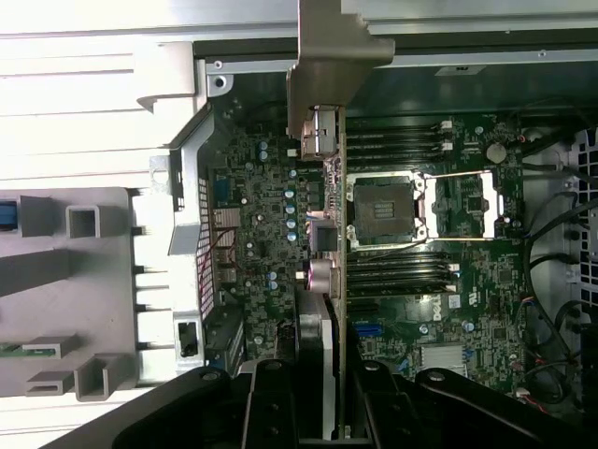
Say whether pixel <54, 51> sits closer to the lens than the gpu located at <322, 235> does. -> No.
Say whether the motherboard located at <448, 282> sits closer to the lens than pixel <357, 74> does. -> No.
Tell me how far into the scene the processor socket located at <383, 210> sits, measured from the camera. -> 14.1 inches.
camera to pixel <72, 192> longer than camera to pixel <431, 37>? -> Yes.
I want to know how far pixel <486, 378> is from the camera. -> 14.5 inches.
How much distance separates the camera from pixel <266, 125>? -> 13.9 inches.
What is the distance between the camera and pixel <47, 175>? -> 14.5 inches.
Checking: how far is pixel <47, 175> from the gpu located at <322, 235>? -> 14.1 inches.
